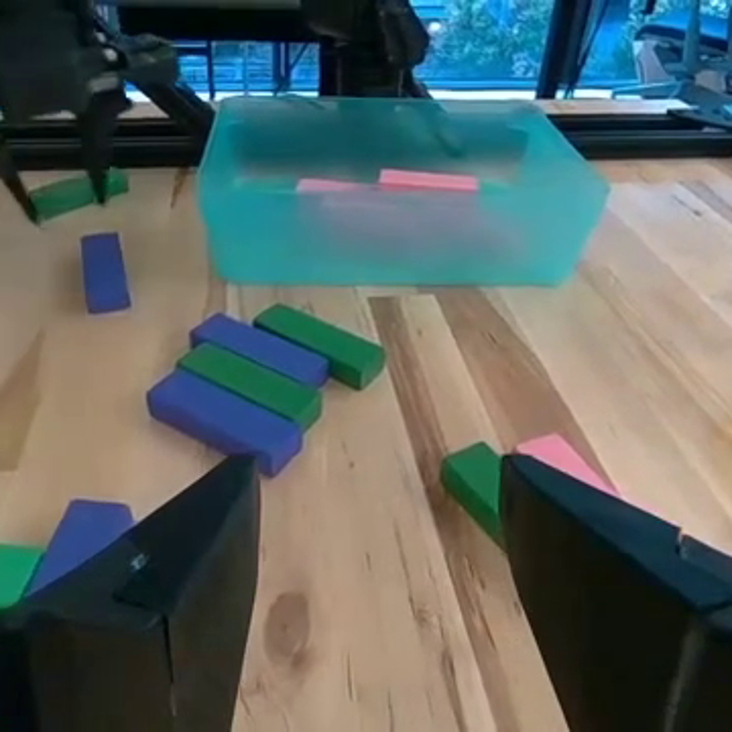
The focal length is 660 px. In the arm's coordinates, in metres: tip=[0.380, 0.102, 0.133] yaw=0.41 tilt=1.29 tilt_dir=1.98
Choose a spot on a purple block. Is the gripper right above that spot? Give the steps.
Purple block: at (102, 269)
Going straight down, the gripper lands: below the picture
Error right in the picture ~ -0.155 m
Error up in the picture ~ 0.292 m
Picture right, in the arm's axes = (cos(yaw), sin(yaw)) = (cos(0.41), sin(0.41)) = (0.917, 0.399)
Picture up, in the arm's axes = (-sin(yaw), cos(yaw)) = (-0.399, 0.917)
Move = error right * picture right + error up * picture up = -0.155 * (0.917, 0.399) + 0.292 * (-0.399, 0.917) = (-0.259, 0.206) m
Target = tip + move = (0.380, 0.102) + (-0.259, 0.206) = (0.121, 0.308) m
Distance to move = sqrt((-0.259)**2 + 0.206**2) = 0.331 m
Lined up (within 0.02 m)? 0.331 >= 0.02, so no
